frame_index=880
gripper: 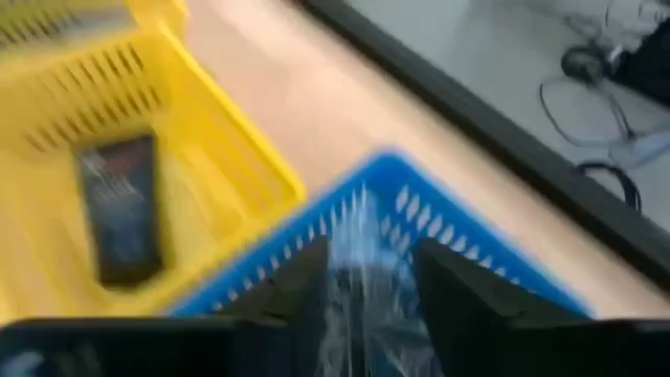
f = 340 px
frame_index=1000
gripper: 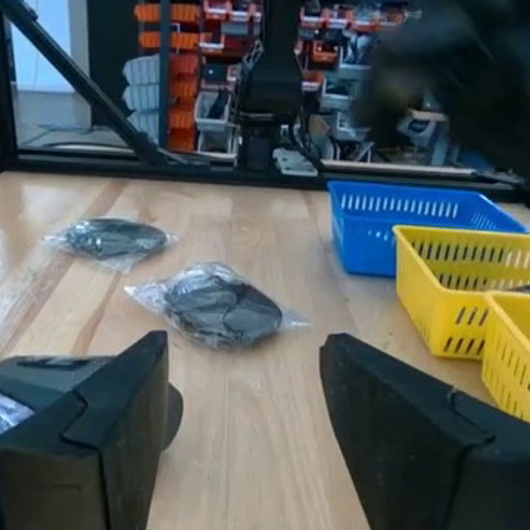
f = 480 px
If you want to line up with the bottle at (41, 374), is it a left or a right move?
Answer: Left.
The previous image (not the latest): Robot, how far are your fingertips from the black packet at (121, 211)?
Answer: 6.7 inches.
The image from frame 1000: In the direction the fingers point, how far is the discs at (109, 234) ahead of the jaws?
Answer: 15.1 inches.
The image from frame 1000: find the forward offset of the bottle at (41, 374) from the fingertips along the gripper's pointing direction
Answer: 5.0 inches.
